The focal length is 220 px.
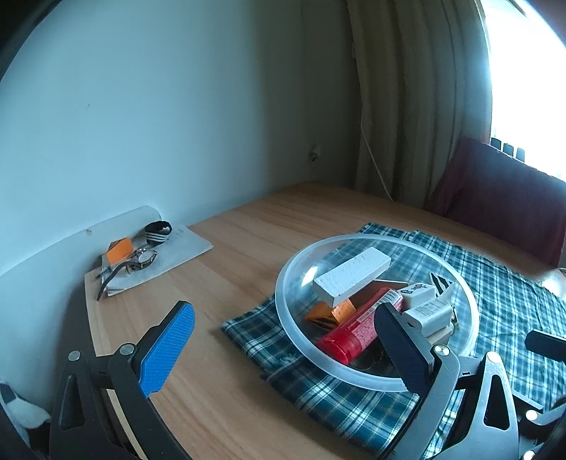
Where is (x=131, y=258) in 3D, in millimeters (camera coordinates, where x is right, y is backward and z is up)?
(-247, -290, -30)

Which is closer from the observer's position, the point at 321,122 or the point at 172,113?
the point at 172,113

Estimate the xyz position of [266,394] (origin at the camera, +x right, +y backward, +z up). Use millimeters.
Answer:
(-14, -143, -124)

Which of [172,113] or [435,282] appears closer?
[435,282]

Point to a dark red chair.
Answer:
[506,197]

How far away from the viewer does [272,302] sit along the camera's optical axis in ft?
0.776

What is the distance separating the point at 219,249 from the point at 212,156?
0.229m

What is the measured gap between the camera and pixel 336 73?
57.3 cm

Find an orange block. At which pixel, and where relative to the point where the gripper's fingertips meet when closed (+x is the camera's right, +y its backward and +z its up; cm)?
(120, 249), offset (-27.3, -15.9, 1.8)

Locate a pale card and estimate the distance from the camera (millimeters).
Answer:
[184,251], 328 millimeters

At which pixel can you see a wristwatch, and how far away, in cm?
[141,260], 28.4 cm

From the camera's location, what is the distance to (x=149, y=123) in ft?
1.028

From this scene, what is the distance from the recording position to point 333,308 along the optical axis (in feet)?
0.614

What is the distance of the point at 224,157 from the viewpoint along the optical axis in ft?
1.504

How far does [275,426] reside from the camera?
0.117 m

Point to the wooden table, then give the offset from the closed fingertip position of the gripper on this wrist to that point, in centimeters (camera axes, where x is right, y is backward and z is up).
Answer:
(226,226), offset (-11.0, -28.0, 6.0)

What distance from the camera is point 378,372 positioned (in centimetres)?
14.9

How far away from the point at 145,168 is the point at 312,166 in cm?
48.9

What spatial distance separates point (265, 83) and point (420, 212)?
0.521 metres

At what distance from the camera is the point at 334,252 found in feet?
1.012

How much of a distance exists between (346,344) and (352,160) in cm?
75.0

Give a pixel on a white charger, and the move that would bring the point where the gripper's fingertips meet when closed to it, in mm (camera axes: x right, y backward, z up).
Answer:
(429, 314), offset (125, -16, -29)

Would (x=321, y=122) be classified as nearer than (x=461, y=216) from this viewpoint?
No
